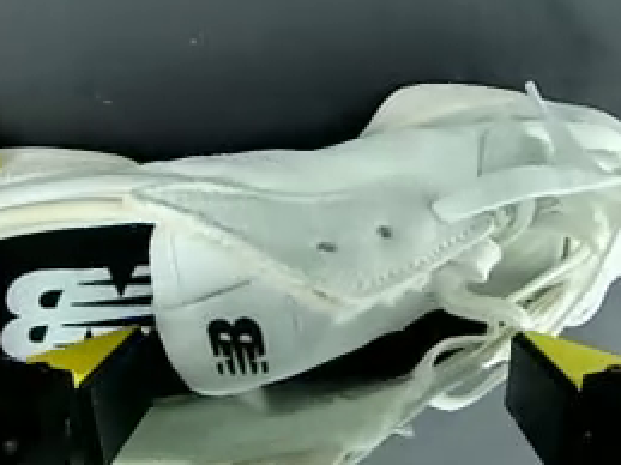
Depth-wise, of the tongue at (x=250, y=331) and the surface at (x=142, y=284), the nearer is the tongue at (x=250, y=331).
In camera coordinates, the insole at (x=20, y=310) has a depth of 12.9 cm.
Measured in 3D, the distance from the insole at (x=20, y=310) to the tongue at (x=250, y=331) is 7.2 cm.
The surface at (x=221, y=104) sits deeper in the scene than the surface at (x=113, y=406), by 7.8 cm.
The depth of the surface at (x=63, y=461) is 7.2 cm.
